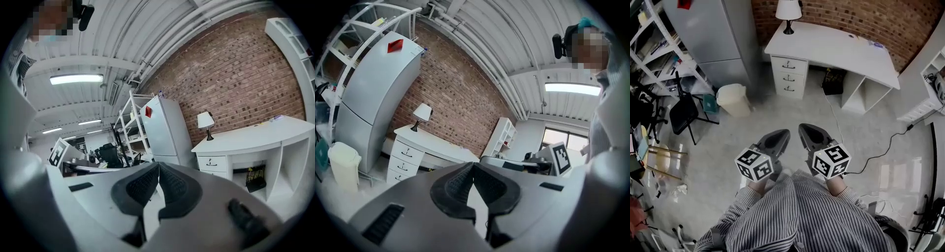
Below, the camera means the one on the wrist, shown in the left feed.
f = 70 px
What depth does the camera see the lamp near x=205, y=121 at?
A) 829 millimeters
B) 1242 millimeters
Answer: A
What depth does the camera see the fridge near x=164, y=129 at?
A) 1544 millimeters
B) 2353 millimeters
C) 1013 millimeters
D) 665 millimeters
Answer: C
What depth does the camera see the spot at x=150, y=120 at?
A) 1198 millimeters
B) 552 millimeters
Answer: A
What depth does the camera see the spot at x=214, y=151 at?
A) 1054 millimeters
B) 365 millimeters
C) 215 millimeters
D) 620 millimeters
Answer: D
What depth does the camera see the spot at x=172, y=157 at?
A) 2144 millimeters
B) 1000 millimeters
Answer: B
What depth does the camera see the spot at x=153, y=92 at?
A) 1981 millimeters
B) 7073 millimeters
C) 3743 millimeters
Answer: A
